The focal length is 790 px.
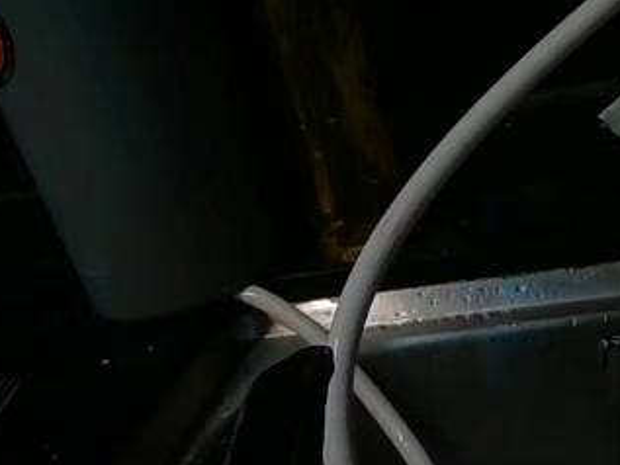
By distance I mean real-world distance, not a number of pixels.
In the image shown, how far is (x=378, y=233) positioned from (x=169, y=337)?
178 mm

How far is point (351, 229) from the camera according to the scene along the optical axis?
0.448 metres

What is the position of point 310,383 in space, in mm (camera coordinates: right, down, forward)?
(0, 18, 93)

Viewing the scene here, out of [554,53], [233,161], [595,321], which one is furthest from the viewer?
[233,161]

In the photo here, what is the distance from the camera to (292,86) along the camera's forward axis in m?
0.413

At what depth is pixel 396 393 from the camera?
40.9cm

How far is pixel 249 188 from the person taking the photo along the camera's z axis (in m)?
0.443

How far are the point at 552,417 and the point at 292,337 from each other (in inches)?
5.66

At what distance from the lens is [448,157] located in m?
0.284

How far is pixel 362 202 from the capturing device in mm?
438

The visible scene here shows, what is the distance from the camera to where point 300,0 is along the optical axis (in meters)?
0.393

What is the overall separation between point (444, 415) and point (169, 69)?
0.224 metres

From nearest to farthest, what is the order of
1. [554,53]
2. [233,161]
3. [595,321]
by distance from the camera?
[554,53], [595,321], [233,161]

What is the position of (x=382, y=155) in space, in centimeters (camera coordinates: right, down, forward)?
(4.0, -4.2, 42.8)

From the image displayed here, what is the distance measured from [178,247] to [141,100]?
0.077m

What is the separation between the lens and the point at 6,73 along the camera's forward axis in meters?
0.398

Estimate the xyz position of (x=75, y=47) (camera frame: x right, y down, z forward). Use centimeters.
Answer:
(-10.8, -8.6, 38.4)

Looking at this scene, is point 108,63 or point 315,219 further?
point 315,219

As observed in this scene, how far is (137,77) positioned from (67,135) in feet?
0.153

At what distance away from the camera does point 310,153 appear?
430 mm

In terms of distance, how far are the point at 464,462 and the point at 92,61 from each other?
0.276m
